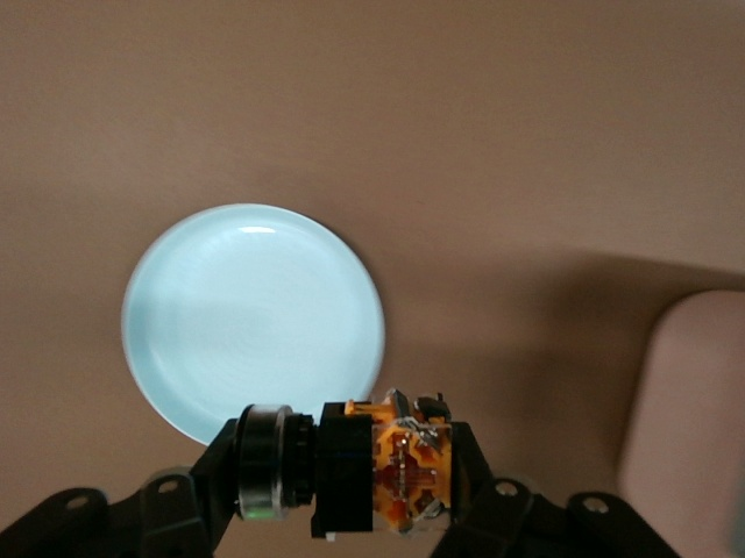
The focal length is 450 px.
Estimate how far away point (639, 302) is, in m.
0.36
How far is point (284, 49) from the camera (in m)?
0.32
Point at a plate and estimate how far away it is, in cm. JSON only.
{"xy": [252, 307], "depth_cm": 33.7}
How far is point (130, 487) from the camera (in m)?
0.36
